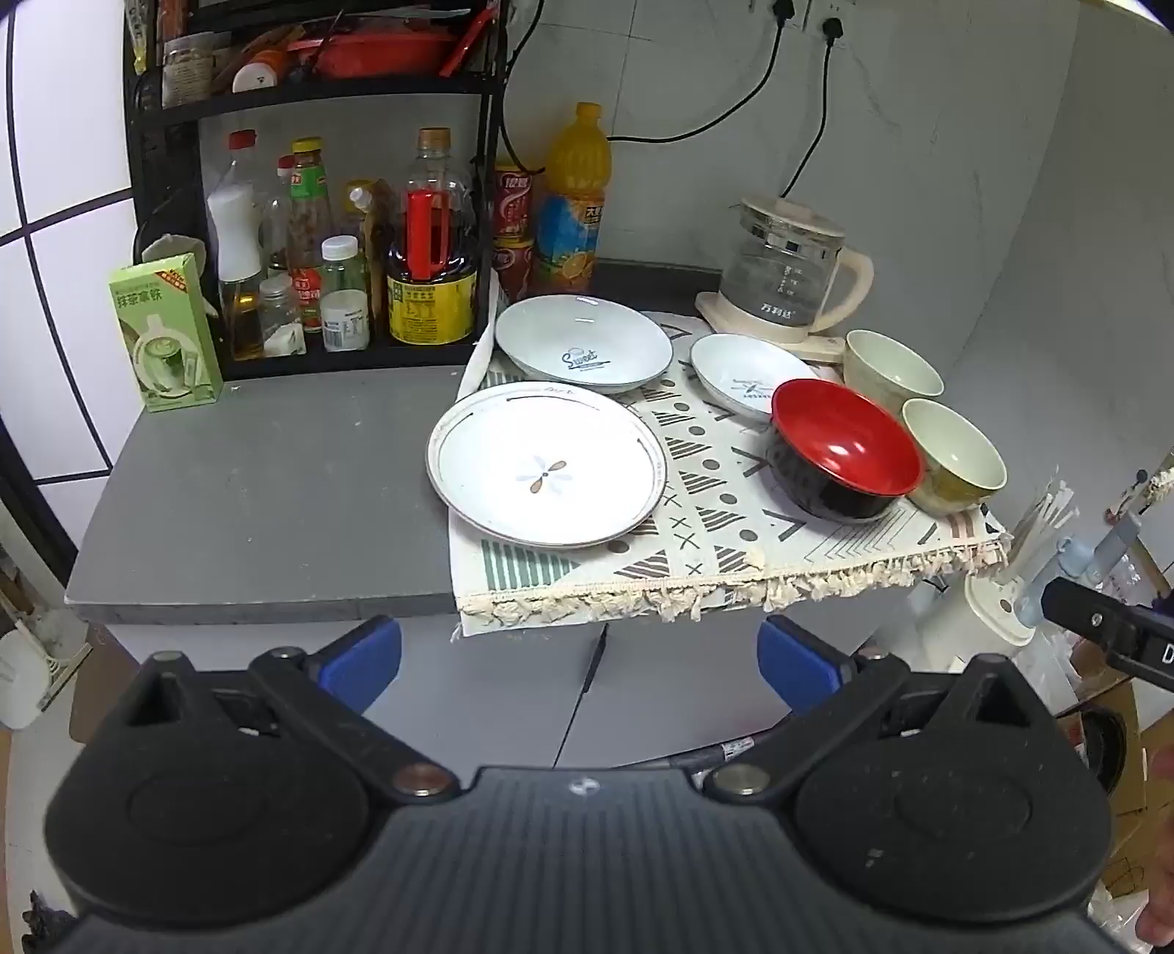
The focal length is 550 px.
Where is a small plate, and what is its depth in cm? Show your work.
Pixel: (540, 465)
Edges: (428, 442), (663, 487)
Size in pixels = √((663 − 428)² + (487 − 442)²) = 239 px
Actual size ≈ 19.4 cm
Depth = focal length × actual size / size in pixels = 550 × 19.4 / 239 = 44.6 cm
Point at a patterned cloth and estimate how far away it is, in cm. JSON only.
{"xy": [723, 541], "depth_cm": 43.8}
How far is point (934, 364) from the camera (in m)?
1.061
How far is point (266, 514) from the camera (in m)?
0.396
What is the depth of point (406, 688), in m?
0.470
